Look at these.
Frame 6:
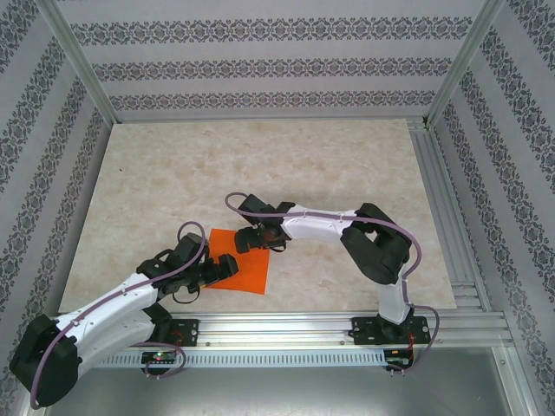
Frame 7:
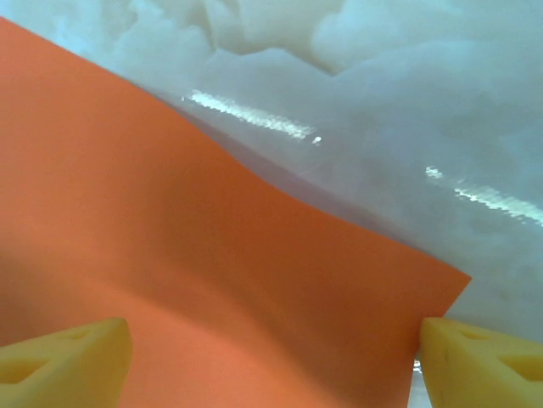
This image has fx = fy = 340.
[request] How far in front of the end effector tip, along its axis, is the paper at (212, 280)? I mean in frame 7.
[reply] 1.7 centimetres.
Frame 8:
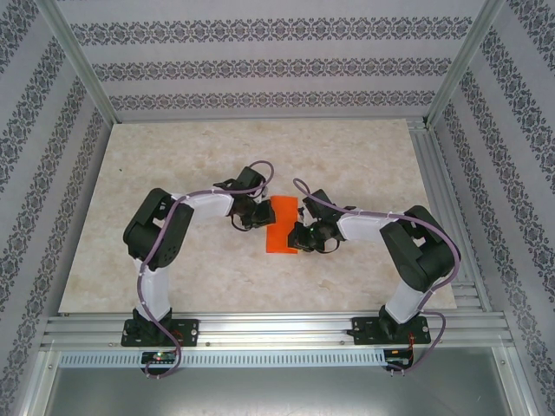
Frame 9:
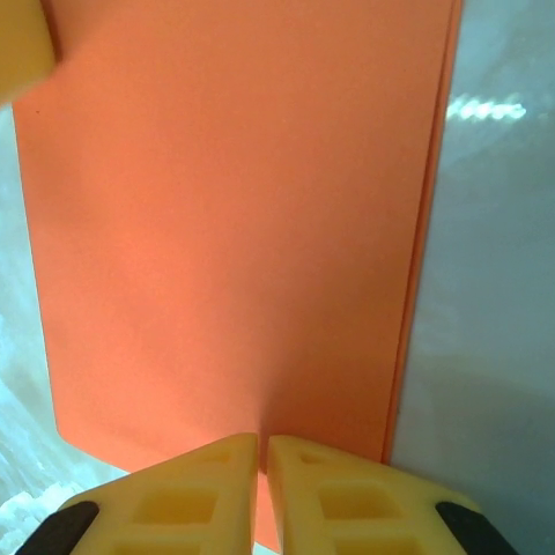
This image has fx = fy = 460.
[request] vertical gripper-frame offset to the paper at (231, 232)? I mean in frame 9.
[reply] Up 4.6 centimetres.
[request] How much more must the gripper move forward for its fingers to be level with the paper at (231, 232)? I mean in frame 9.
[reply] 0.6 centimetres.
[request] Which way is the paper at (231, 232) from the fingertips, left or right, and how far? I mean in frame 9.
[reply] Left 0.7 centimetres.
